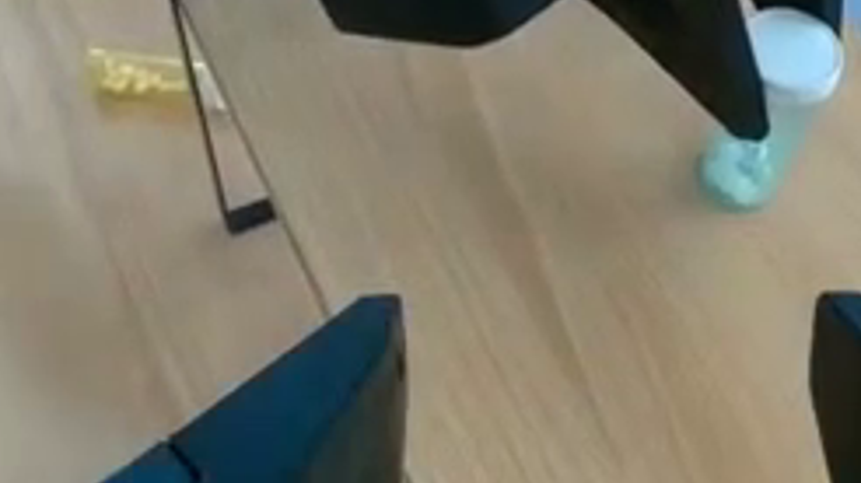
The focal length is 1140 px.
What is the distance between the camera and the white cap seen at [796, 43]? 11.4 inches
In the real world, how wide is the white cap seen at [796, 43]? 0.9 inches
